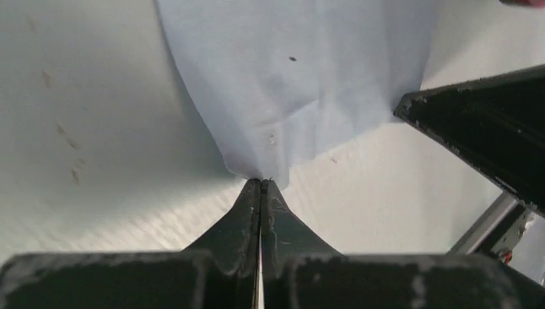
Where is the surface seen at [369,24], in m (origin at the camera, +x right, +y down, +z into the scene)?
(0.044, -0.059, 0.162)

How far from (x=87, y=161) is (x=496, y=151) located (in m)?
0.168

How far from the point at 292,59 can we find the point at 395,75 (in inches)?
2.77

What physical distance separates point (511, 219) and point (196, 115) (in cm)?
40.9

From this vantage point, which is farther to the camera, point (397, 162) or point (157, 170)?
point (397, 162)

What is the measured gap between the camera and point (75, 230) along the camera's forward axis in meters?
0.120

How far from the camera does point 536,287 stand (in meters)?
0.369

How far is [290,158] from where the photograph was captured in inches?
6.50

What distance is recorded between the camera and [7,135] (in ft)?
0.319

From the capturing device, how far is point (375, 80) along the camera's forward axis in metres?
0.179

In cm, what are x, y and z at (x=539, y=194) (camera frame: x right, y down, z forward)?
(11.3, 1.7, 15.4)

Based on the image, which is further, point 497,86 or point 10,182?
point 497,86

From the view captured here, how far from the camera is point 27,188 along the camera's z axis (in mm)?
106

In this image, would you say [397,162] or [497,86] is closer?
[497,86]

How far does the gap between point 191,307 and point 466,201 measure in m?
0.348

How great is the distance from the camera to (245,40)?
0.129 m

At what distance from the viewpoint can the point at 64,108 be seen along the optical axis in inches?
4.05

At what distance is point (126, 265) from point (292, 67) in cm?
12.2

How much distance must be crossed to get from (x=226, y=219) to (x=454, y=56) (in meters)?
0.185

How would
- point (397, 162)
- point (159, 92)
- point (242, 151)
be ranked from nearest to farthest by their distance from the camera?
1. point (159, 92)
2. point (242, 151)
3. point (397, 162)

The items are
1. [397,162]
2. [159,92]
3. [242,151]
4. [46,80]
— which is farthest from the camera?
[397,162]

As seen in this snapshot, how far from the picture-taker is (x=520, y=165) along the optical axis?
15.9cm

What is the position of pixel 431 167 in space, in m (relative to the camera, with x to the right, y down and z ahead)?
(0.112, 0.009, 0.258)
